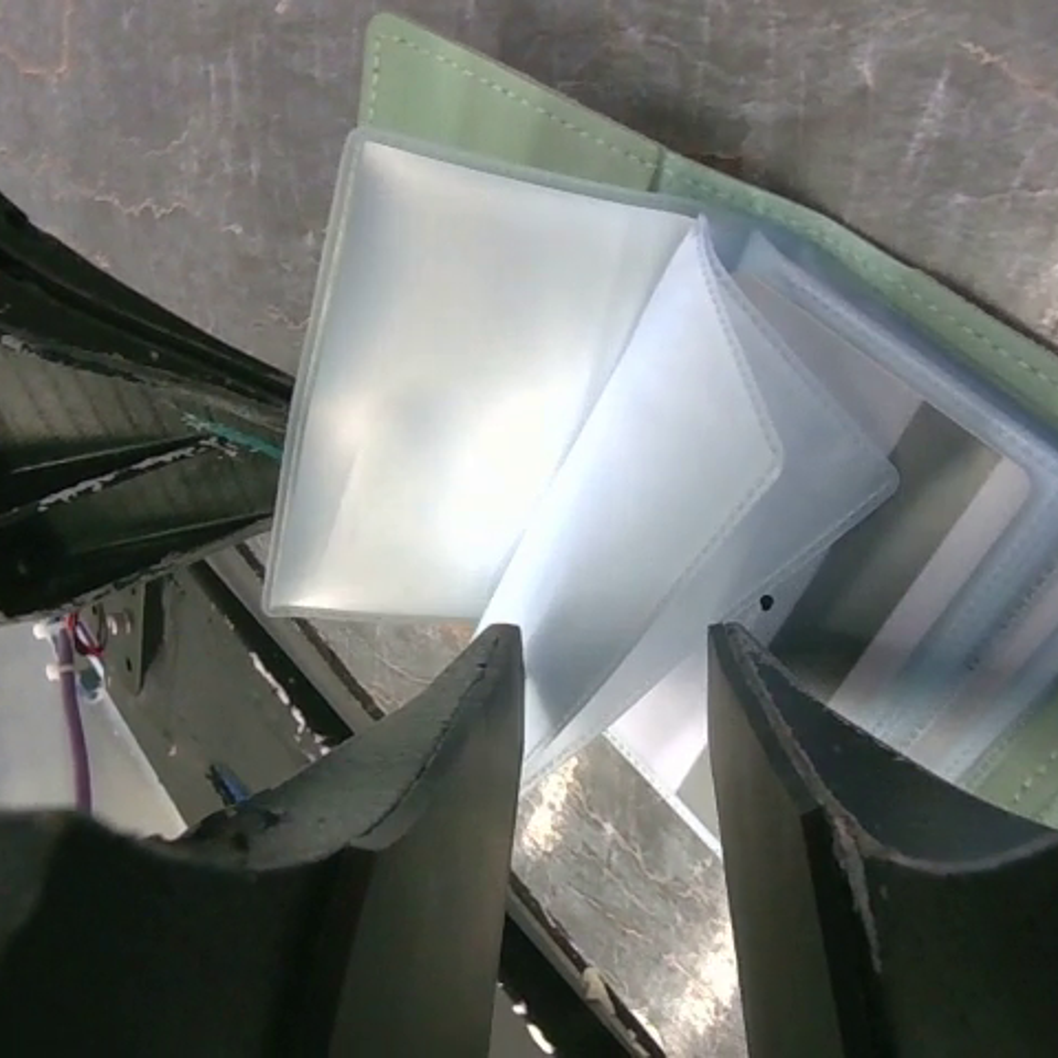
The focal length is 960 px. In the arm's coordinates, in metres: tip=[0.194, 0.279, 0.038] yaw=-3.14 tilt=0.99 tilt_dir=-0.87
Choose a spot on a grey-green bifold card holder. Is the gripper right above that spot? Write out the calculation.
Grey-green bifold card holder: pixel (664, 424)
Spot straight below the gripper: (616, 642)
Gap right in the picture ≈ 0.011 m
Gap up in the picture ≈ 0.034 m
Picture right, in the arm's axes = (cos(yaw), sin(yaw)) = (cos(-3.14), sin(-3.14)) = (-1.000, -0.002)
Picture up, in the arm's axes = (-sin(yaw), cos(yaw)) = (0.002, -1.000)
Move = gap right · picture right + gap up · picture up = 0.011 · (-1.000, -0.002) + 0.034 · (0.002, -1.000) = (-0.011, -0.034) m
New position = tip + move = (0.194, 0.279) + (-0.011, -0.034) = (0.183, 0.245) m
Length of the move = √((-0.011)² + (-0.034)²) = 0.036 m
Lined up (within 0.02 m)? 0.036 ≥ 0.02, so no
